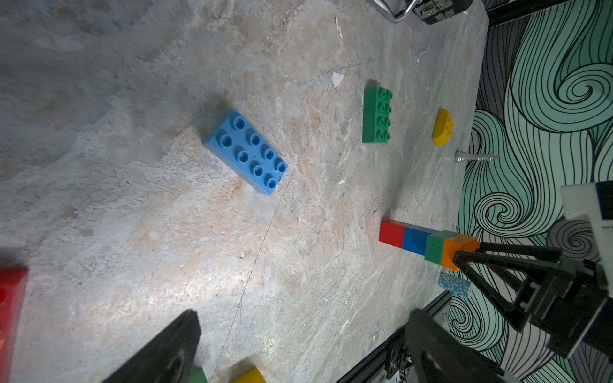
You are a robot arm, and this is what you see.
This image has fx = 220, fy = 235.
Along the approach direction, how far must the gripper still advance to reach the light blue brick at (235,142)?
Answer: Around 0.098 m forward.
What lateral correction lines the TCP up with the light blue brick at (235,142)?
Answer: 0.051 m left.
